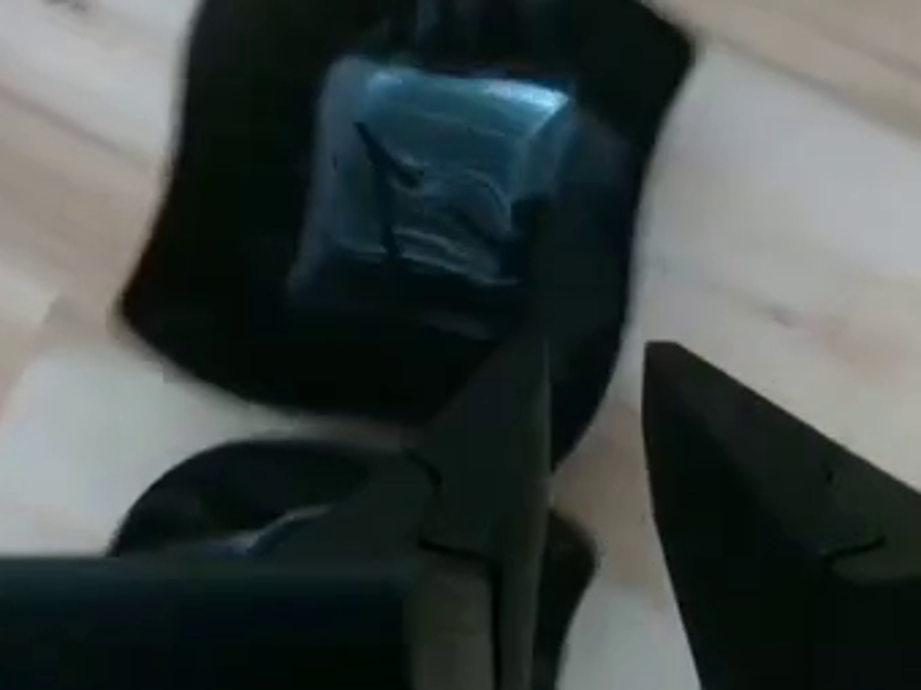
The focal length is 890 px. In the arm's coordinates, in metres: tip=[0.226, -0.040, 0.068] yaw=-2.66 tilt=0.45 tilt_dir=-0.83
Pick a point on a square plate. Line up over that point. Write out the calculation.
Square plate: pixel (403, 177)
Spot straight below the gripper: (604, 338)
Error right in the image ≈ -0.040 m
Error up in the image ≈ 0.032 m
Image right, in the arm's axes = (cos(yaw), sin(yaw)) = (cos(-2.66), sin(-2.66)) = (-0.886, -0.463)
Image up, in the arm's axes = (-sin(yaw), cos(yaw)) = (0.463, -0.886)
Move = error right × image right + error up × image up = -0.040 × (-0.886, -0.463) + 0.032 × (0.463, -0.886) = (0.050, -0.010) m
Goal = tip + move = (0.226, -0.040) + (0.050, -0.010) = (0.276, -0.050) m
Distance to move = √(0.050² + (-0.010)²) = 0.051 m
Lined up already (within 0.02 m)? 0.051 ≥ 0.02, so no
